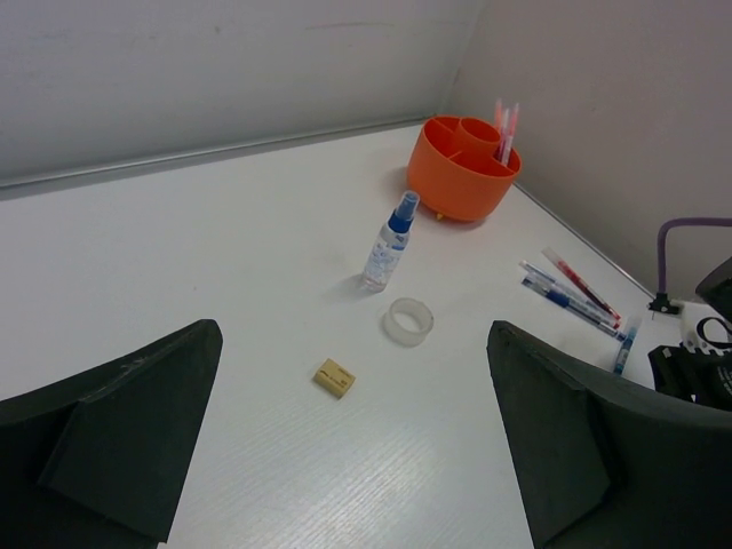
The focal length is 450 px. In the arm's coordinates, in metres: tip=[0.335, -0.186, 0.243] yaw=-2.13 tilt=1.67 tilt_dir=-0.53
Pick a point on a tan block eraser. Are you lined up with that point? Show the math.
Tan block eraser: pixel (334, 378)
Spot straight below the gripper: (269, 538)
Offset right in the image ≈ 0.037 m
Offset up in the image ≈ 0.131 m
Image right, in the arm's axes = (cos(yaw), sin(yaw)) = (cos(-2.13), sin(-2.13)) = (-0.531, -0.848)
Image up, in the arm's axes = (-sin(yaw), cos(yaw)) = (0.848, -0.531)
Move = offset right · image right + offset up · image up = 0.037 · (-0.531, -0.848) + 0.131 · (0.848, -0.531) = (0.091, -0.101) m
Target = tip + move = (0.335, -0.186) + (0.091, -0.101) = (0.426, -0.287) m
Length of the move = √(0.091² + (-0.101)²) = 0.136 m
Lined up (within 0.02 m)? 0.136 ≥ 0.02, so no
